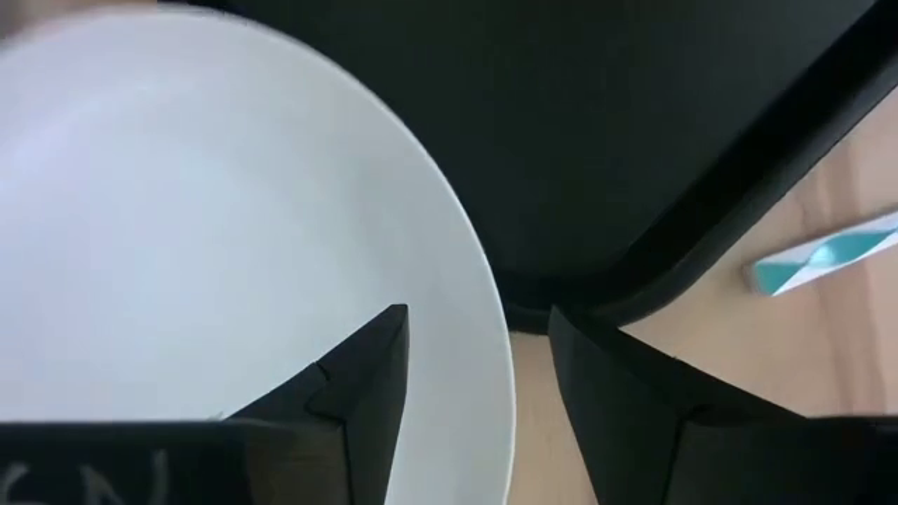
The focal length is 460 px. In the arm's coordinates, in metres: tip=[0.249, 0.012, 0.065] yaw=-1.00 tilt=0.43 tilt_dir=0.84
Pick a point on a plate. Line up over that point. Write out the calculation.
Plate: pixel (232, 211)
Spot straight below the gripper: (495, 309)
Gap right in the picture ≈ -0.114 m
Gap up in the picture ≈ 0.041 m
Picture right, in the arm's axes = (cos(yaw), sin(yaw)) = (cos(-1.00), sin(-1.00)) = (0.540, -0.841)
Picture up, in the arm's axes = (-sin(yaw), cos(yaw)) = (0.841, 0.540)
Move = gap right × picture right + gap up × picture up = -0.114 × (0.540, -0.841) + 0.041 × (0.841, 0.540) = (-0.027, 0.118) m
Goal = tip + move = (0.249, 0.012) + (-0.027, 0.118) = (0.222, 0.130) m
Distance to move = √((-0.027)² + 0.118²) = 0.121 m
Lined up already (within 0.02 m)? 0.121 ≥ 0.02, so no
